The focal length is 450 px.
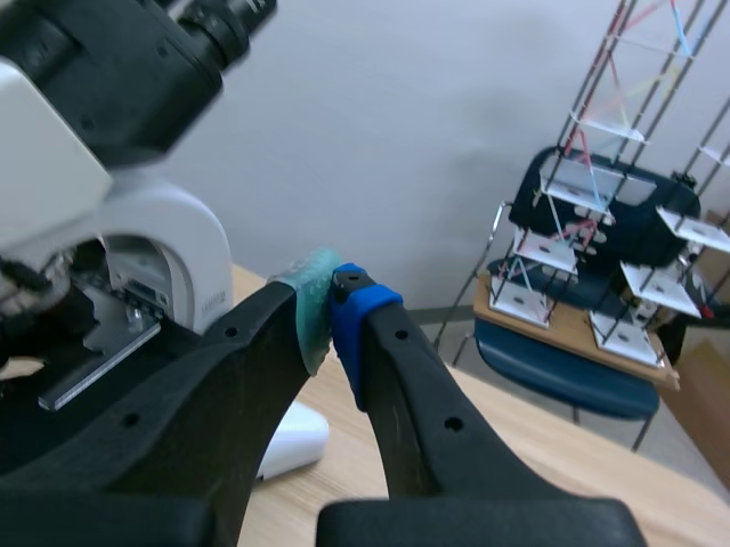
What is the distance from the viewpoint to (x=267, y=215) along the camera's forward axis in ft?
4.626

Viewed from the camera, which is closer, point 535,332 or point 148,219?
point 148,219

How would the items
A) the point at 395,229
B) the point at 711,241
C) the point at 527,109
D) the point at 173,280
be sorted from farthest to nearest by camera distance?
1. the point at 395,229
2. the point at 527,109
3. the point at 711,241
4. the point at 173,280

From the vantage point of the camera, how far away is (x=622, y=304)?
1246 millimetres

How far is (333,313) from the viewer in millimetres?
119

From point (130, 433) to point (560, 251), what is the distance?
121.9cm

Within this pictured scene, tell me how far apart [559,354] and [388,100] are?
32.05 inches

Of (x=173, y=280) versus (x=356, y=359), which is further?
(x=173, y=280)

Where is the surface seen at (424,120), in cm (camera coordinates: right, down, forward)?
(14.7, -42.4, 125.1)

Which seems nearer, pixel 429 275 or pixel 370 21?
pixel 370 21

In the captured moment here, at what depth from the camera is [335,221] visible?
1445 mm

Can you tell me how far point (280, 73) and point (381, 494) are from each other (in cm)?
107.8

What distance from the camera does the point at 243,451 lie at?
3.46 inches

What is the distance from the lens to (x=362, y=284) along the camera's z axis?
0.364ft

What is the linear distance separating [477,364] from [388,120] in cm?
85.9

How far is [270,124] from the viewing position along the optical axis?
1.247 metres

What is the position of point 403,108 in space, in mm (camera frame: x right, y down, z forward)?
(85, -449, 1232)

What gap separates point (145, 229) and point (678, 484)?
0.581 meters

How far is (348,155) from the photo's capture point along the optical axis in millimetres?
1312

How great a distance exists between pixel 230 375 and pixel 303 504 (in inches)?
13.96

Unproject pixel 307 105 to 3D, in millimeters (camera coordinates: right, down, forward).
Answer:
(-178, -455, 1219)

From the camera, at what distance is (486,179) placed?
1.359 m

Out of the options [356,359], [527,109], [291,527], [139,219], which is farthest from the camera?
[527,109]
